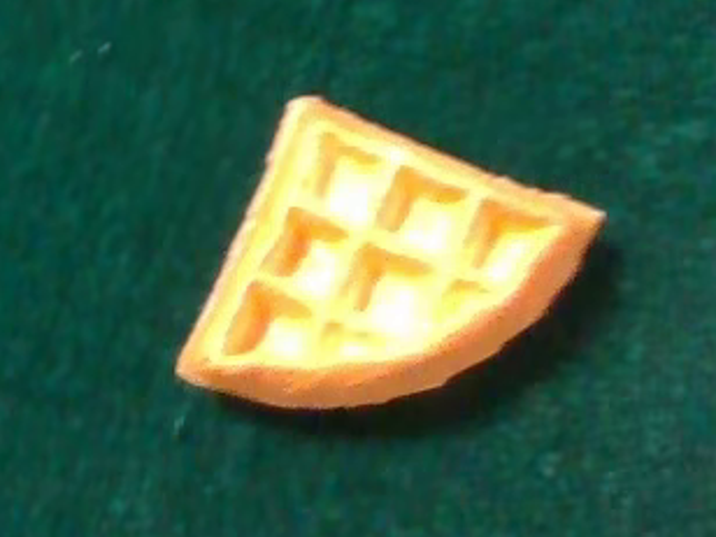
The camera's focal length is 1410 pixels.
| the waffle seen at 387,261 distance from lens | 0.36m |
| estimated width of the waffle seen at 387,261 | 0.07m |
